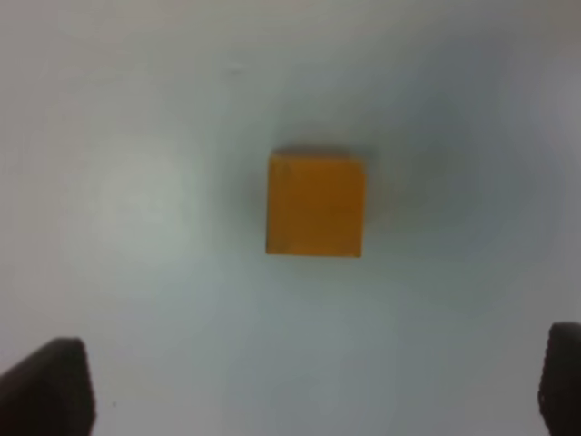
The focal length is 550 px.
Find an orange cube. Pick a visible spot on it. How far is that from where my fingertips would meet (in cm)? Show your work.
Where the fingertips would meet: at (303, 356), depth: about 12.0 cm
Orange cube: at (316, 205), depth: about 22.1 cm
Ahead = object depth - fingertip depth = 22.1 - 12.0 = 10.1 cm
Right of the fingertips: about 0.7 cm
Down from the fingertips: about -3.5 cm
Straight-line distance = sqrt(ahead^2 + right^2 + down^2) = sqrt(10.1^2 + 0.7^2 + (-3.5)^2) = 10.7 cm
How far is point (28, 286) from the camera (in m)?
0.26
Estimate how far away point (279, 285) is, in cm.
26.1
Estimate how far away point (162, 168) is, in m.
0.25
